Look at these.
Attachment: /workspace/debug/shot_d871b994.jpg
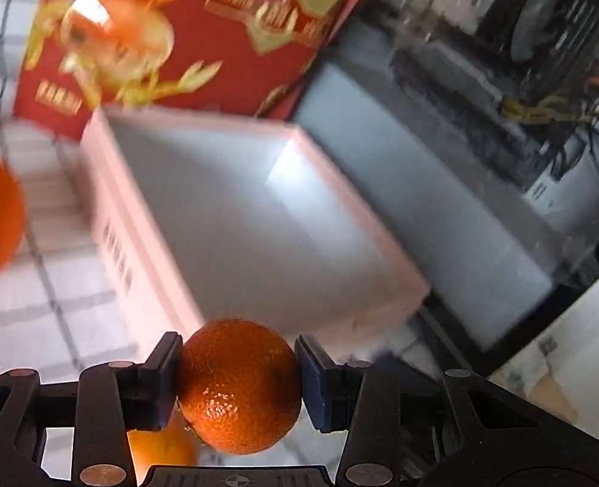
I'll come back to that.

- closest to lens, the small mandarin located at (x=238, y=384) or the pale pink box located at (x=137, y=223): small mandarin
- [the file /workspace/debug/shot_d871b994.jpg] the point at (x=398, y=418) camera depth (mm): 80
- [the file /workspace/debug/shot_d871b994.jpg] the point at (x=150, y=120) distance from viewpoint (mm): 316
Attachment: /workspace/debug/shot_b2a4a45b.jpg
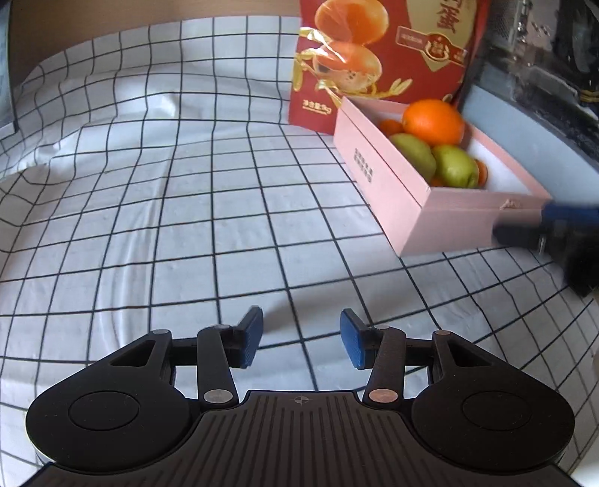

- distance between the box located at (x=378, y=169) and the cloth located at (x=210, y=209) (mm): 165
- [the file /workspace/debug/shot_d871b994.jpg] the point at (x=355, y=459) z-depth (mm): 68
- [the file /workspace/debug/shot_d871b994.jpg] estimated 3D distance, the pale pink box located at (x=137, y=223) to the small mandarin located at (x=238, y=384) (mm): 144
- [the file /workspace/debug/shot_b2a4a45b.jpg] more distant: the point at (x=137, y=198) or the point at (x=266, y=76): point at (x=266, y=76)
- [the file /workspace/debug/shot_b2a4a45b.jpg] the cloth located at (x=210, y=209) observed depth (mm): 262
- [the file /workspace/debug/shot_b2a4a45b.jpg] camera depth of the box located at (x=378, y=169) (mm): 245
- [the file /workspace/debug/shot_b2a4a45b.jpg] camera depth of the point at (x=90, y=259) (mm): 211
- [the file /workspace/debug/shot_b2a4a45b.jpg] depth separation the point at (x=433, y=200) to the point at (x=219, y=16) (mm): 85
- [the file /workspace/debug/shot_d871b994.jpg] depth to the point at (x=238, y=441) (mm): 120
